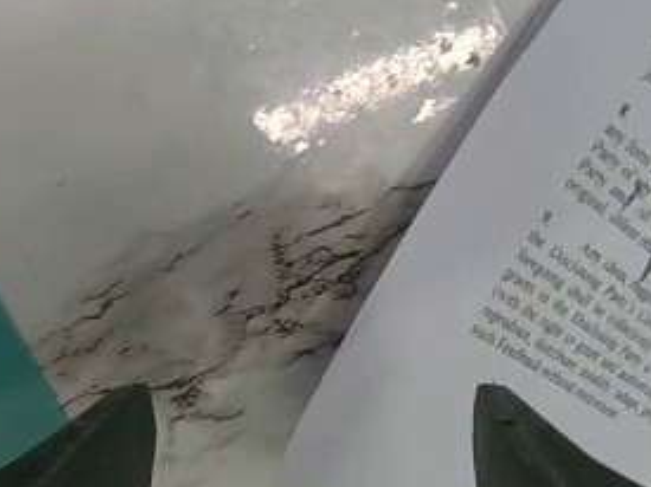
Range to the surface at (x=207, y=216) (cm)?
16.7 cm
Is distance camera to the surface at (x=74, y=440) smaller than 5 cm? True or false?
False
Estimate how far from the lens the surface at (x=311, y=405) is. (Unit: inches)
7.4 in
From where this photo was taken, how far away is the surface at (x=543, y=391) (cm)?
20.5 cm
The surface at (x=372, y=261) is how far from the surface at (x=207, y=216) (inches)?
1.4 in
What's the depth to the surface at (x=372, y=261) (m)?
0.181 m
